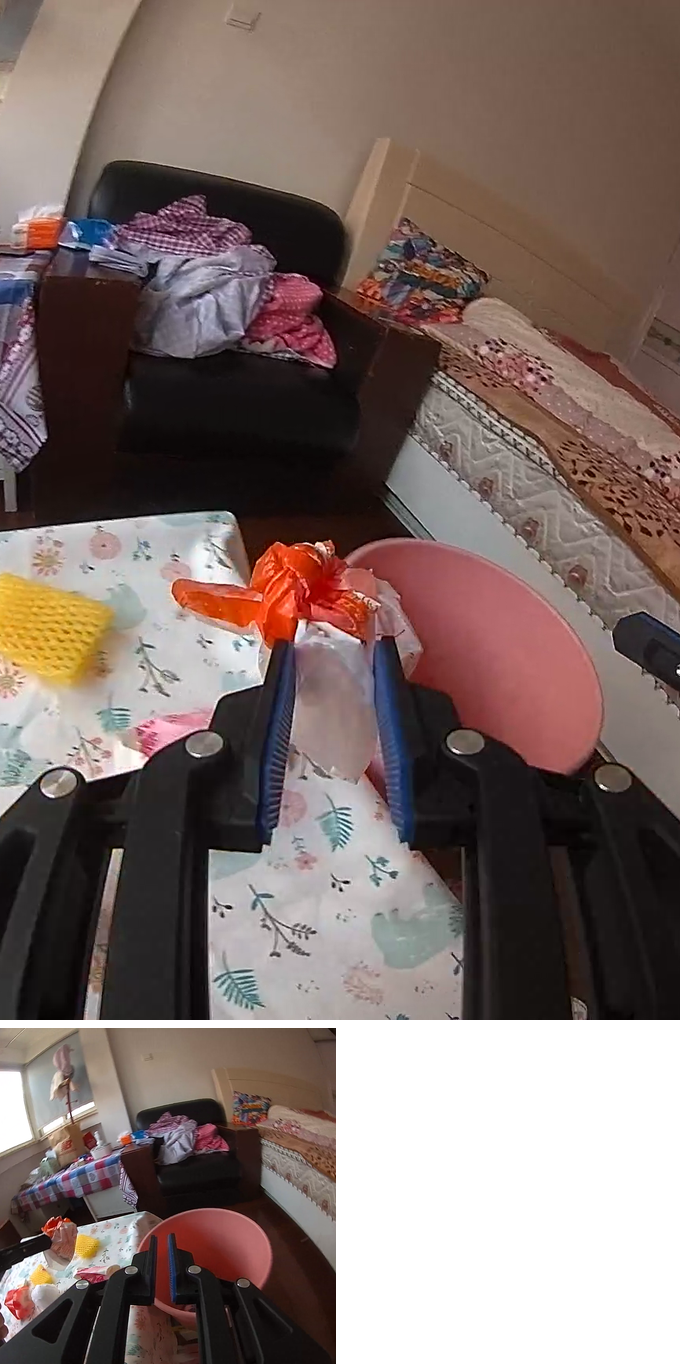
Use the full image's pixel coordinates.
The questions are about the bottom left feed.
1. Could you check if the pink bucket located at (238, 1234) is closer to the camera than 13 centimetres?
No.
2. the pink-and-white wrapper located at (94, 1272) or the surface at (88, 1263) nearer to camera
Looks like the pink-and-white wrapper located at (94, 1272).
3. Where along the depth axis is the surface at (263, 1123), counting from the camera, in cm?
Looks like 103.4 centimetres.
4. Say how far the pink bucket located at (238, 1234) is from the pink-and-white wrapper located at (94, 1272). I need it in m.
Close to 0.282 metres.
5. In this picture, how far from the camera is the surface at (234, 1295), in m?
0.064 metres.
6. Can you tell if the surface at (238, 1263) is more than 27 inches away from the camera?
No.
